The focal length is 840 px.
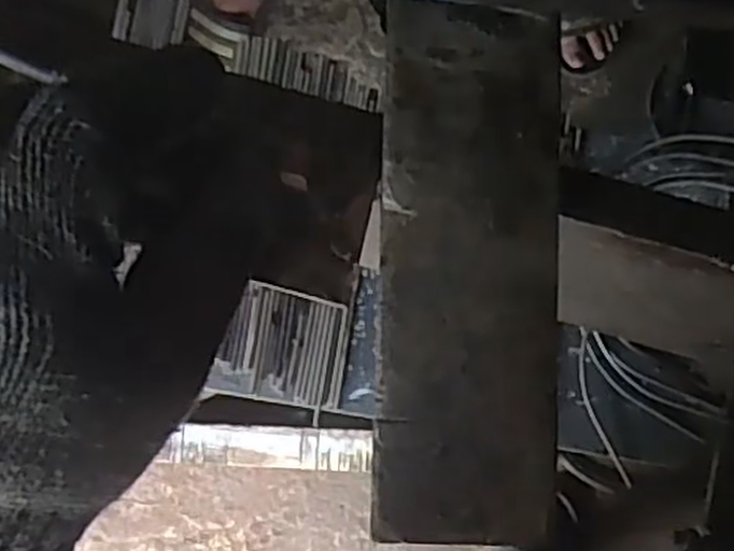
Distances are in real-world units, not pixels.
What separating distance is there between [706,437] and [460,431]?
0.659m

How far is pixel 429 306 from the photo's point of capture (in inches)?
8.82

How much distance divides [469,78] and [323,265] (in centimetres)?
7.3

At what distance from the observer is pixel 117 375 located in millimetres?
207

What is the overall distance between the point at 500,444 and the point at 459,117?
9.0 centimetres

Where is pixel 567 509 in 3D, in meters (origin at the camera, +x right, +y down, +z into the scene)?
(0.281, 0.327, 1.145)

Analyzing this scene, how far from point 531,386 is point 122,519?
1082 mm

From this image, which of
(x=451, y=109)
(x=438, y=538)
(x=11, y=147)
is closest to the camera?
(x=11, y=147)

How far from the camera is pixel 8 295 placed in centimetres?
18.6

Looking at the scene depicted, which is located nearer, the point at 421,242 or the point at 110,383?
the point at 110,383

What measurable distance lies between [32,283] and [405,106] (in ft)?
0.350

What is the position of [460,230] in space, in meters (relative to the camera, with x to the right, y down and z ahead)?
(0.025, -0.012, 0.227)

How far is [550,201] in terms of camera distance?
22.9 centimetres

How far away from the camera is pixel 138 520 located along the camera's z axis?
3.869ft

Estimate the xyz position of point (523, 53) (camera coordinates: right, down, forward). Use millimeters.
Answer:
(44, -61, 236)

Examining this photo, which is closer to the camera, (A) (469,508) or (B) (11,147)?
(B) (11,147)

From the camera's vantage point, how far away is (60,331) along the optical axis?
0.194m

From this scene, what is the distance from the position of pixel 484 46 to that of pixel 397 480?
121mm

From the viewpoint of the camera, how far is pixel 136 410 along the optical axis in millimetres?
214

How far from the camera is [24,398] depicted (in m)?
0.193

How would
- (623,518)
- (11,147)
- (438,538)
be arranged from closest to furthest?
(11,147) → (438,538) → (623,518)

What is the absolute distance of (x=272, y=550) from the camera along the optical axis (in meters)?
1.171
